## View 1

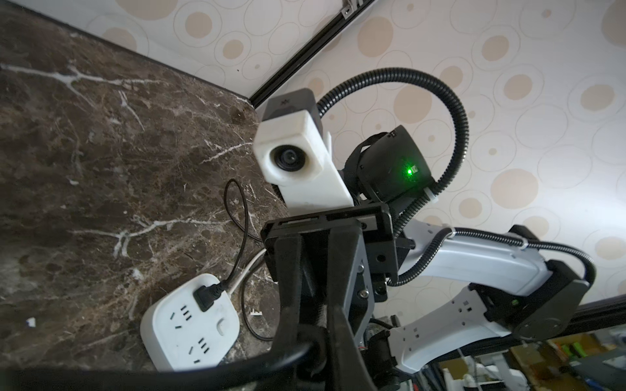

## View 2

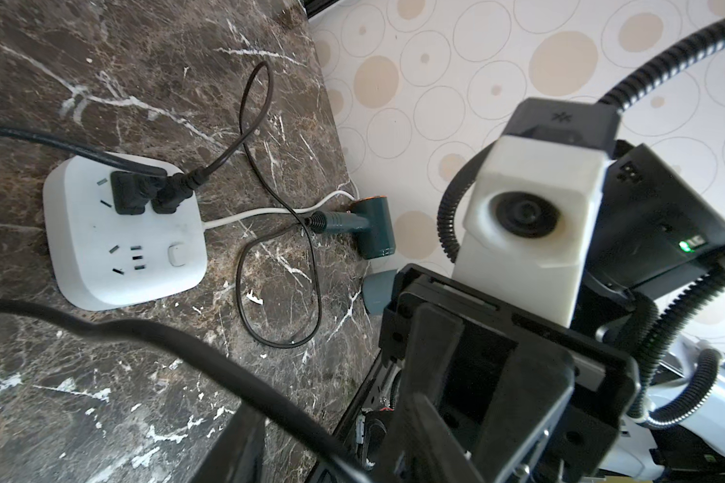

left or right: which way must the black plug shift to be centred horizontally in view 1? right
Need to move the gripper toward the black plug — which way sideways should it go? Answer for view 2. left
